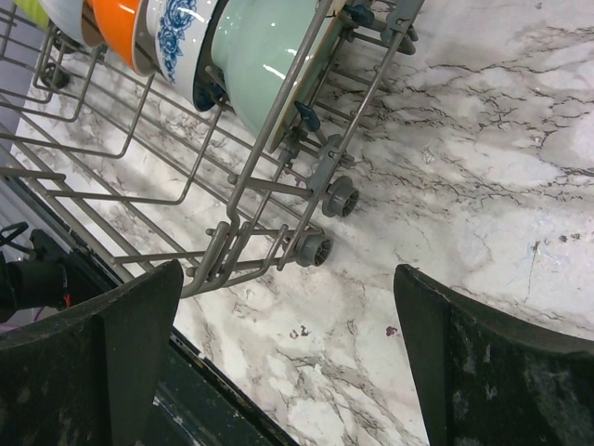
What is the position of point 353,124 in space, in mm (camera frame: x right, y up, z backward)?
(33, 63, -228)

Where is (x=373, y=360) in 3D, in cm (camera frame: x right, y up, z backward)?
(6.1, -11.2, -29.9)

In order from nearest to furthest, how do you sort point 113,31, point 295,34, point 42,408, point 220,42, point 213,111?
point 42,408
point 295,34
point 220,42
point 113,31
point 213,111

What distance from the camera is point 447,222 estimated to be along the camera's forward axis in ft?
0.906

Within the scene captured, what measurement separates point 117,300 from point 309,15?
0.164 m

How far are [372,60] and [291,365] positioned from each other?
0.916ft

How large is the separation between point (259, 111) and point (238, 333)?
0.232 m

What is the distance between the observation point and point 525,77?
255 millimetres

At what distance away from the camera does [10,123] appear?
606 mm

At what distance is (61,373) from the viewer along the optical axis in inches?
2.99

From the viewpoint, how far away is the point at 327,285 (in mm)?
321

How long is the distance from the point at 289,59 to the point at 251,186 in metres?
0.079

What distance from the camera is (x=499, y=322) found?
0.084 m

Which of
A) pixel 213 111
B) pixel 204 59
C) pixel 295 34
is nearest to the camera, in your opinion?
pixel 295 34

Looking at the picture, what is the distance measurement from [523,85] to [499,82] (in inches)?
0.63

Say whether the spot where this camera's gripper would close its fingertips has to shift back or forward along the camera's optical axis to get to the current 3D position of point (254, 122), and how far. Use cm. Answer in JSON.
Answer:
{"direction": "forward", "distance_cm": 8.0}

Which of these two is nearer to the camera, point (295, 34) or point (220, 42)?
point (295, 34)

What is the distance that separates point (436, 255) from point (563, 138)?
0.116 m

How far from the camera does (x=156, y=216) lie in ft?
1.395

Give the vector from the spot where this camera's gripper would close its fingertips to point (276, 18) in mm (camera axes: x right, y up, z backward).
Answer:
(-7, 131, -45)

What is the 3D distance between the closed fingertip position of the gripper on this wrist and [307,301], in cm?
18.7

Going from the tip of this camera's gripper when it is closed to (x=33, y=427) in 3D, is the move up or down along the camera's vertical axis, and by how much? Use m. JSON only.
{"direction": "down", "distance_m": 0.020}

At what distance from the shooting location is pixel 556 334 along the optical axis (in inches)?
3.12

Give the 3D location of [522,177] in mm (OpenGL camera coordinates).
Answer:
(157, 34, -254)

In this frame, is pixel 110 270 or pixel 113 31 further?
pixel 110 270

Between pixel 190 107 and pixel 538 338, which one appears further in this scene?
pixel 190 107

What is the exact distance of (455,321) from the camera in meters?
0.090
